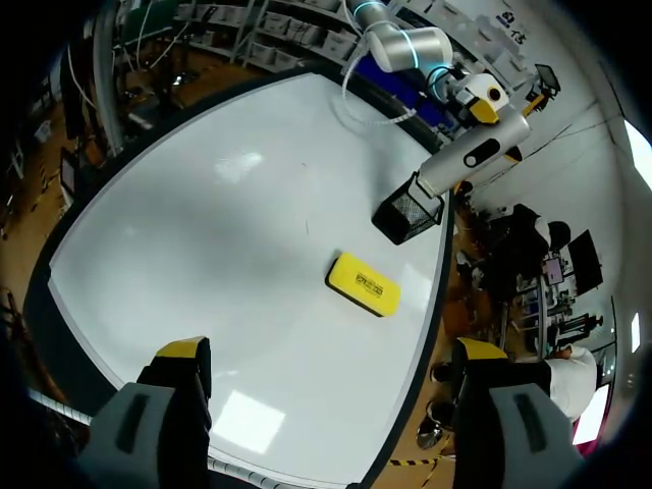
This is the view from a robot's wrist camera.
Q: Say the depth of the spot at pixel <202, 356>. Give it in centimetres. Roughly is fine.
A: 7 cm.
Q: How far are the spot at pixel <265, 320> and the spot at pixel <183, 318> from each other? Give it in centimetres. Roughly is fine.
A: 10 cm.
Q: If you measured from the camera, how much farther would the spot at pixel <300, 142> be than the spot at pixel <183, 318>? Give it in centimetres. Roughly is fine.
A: 18 cm.
